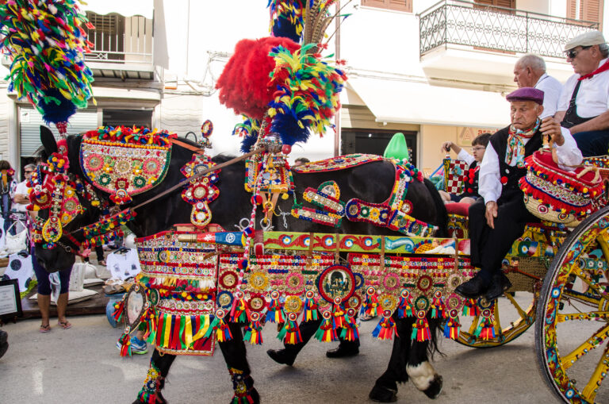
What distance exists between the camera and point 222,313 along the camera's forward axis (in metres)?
2.61

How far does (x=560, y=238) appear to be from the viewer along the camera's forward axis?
319 cm

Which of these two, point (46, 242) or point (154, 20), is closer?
point (46, 242)

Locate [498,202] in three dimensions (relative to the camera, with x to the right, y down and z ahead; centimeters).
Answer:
(128, 1, 306)

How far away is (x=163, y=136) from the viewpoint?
290 cm

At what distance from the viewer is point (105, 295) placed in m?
5.81

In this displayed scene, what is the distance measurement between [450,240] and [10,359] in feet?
12.4

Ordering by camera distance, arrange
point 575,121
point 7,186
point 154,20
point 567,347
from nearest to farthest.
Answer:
point 575,121
point 567,347
point 7,186
point 154,20

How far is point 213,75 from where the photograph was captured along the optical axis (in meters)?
10.4

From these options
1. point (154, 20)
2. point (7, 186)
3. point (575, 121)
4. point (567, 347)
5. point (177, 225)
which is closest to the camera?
point (177, 225)

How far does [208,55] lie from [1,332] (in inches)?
308

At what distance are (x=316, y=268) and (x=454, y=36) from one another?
34.1ft

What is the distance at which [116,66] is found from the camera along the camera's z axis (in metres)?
10.2

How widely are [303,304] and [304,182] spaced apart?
754mm

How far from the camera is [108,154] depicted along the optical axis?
8.99ft

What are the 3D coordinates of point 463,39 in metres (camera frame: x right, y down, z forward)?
(3.96, -4.05, 11.60)

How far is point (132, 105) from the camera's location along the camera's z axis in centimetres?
1059

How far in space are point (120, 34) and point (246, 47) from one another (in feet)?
30.5

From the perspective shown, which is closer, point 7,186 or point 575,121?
point 575,121

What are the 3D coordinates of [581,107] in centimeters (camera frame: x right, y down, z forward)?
(206, -70, 346)

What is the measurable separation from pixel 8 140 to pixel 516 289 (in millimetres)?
10842

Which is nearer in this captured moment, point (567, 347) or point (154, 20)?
point (567, 347)

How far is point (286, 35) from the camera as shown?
124 inches
